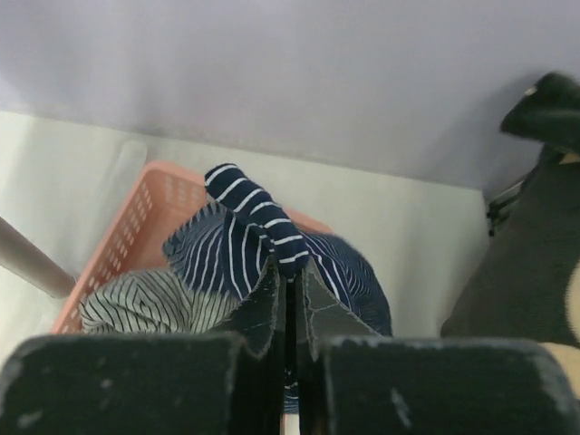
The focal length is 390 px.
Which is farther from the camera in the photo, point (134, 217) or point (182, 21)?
point (134, 217)

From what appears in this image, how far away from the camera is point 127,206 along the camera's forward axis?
37.2cm

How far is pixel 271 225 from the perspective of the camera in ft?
0.422

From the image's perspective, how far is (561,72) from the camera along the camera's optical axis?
0.373 metres

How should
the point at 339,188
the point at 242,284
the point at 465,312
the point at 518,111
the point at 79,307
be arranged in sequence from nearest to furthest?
the point at 242,284
the point at 79,307
the point at 518,111
the point at 465,312
the point at 339,188

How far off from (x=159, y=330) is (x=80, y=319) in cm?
7.2

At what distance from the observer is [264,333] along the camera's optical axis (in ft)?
0.251

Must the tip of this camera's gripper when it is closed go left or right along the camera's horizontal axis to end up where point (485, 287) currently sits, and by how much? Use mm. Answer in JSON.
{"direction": "right", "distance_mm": 191}

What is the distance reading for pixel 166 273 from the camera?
14.42 inches

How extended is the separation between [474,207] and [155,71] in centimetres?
46.6

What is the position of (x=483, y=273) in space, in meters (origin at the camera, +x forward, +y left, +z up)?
(0.399, -0.200, -0.058)

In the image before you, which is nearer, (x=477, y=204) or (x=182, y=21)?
(x=182, y=21)

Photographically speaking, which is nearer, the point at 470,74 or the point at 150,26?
the point at 150,26

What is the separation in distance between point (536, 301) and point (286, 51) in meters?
0.308

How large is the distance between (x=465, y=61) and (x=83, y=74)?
383 millimetres

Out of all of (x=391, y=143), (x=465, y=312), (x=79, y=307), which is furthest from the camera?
(x=391, y=143)

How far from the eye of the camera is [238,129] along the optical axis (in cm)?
48.3

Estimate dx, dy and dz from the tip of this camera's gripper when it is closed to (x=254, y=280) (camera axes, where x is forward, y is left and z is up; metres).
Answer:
(0.001, 0.014, -0.007)

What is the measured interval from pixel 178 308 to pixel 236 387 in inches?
13.27

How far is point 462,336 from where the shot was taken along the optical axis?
0.378 metres

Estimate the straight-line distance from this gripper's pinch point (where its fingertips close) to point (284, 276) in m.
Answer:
0.032

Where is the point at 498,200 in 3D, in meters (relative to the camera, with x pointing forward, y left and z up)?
(0.589, -0.319, 0.025)

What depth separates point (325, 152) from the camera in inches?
20.54

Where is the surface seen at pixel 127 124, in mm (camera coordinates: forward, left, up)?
(480, 198, 113)

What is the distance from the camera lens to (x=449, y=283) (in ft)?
1.700

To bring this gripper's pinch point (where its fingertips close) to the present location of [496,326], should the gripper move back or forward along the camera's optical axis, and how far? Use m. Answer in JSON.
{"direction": "forward", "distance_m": 0.186}
